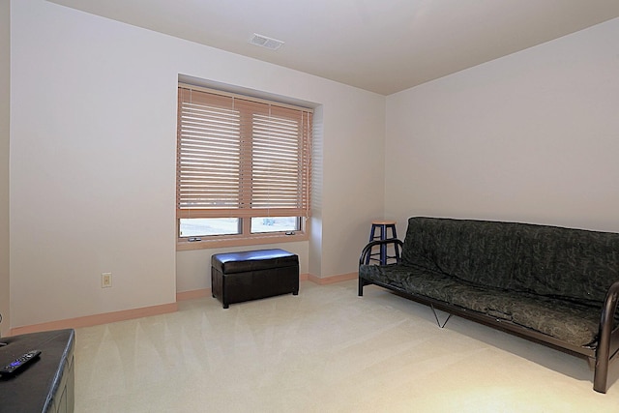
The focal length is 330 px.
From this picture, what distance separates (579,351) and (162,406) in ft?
8.00

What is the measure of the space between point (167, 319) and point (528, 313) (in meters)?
2.87

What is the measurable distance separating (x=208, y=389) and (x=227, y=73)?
2.88 meters

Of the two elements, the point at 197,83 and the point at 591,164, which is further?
the point at 197,83

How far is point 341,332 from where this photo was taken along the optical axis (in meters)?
2.74

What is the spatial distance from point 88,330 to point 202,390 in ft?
4.70

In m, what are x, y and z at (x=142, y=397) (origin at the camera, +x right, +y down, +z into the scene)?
(-0.93, 1.06, 1.83)

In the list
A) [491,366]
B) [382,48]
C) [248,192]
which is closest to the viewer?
[491,366]

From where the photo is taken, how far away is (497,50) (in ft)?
10.7

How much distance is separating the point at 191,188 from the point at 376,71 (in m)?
2.47

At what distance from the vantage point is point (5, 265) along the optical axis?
7.92 feet

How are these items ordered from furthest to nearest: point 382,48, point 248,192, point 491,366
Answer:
point 248,192 > point 382,48 > point 491,366

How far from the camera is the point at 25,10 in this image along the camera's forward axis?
2490 millimetres

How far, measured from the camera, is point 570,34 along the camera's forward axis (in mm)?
2906

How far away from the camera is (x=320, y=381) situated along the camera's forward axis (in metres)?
2.01

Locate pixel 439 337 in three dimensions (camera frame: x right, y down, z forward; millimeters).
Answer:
(1048, 1052, 2660)

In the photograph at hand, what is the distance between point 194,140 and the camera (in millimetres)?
3482

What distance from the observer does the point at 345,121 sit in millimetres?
4367

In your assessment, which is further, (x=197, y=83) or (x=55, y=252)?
(x=197, y=83)

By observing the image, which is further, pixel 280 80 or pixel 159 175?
pixel 280 80

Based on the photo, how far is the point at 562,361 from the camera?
2289mm

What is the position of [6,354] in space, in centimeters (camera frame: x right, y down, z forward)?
(-124, 61, 136)

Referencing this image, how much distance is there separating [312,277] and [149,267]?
204 centimetres
